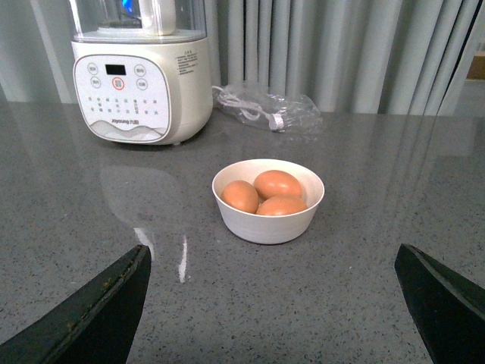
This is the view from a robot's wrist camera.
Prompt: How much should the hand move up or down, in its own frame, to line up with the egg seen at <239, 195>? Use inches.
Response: Down by 3.8 inches.

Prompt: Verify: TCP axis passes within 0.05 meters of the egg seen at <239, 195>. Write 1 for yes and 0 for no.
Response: 0

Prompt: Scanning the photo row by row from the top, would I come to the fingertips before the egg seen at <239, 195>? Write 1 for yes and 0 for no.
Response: 0.

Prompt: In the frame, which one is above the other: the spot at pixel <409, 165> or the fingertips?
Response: The spot at pixel <409, 165>.

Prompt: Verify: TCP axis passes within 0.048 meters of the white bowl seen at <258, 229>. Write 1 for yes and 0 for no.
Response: 0

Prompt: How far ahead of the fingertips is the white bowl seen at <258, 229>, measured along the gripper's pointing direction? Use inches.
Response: Approx. 6.1 inches.

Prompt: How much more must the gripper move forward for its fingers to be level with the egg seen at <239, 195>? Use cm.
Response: Approx. 19.1 centimeters.

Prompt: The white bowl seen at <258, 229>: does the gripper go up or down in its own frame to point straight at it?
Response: Down.

